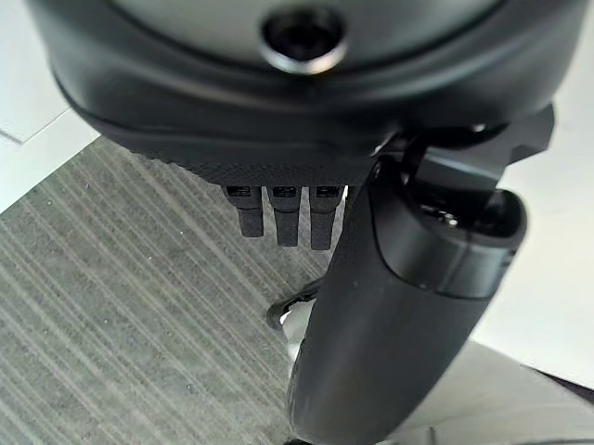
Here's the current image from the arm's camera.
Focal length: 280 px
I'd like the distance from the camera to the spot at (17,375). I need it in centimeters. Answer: Maybe 49.9 cm.
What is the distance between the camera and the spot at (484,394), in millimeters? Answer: Approximately 91 mm.
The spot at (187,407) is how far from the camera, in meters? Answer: 0.538 m or so.
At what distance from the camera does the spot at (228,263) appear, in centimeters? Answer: The camera is 55.9 cm from the spot at (228,263).
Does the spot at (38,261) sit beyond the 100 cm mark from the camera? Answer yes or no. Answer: No
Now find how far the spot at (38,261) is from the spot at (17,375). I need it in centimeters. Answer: Approximately 21.0 cm.
